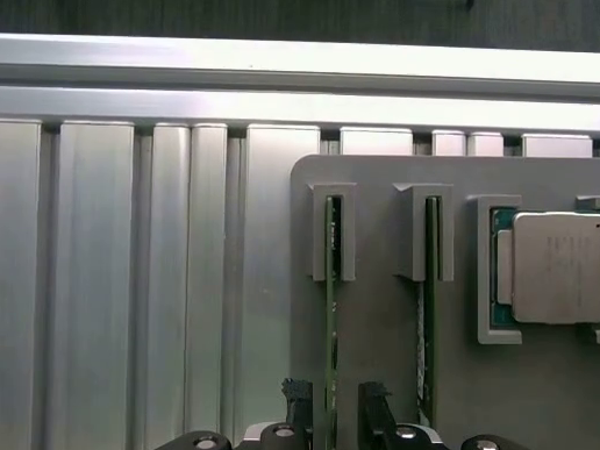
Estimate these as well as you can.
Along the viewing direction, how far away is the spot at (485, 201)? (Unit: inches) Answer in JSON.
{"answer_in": 7.0}
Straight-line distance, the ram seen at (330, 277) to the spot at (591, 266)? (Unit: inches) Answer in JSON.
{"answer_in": 4.0}
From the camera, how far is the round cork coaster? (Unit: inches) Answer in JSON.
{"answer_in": null}
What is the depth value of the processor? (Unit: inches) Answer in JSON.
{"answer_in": 6.8}
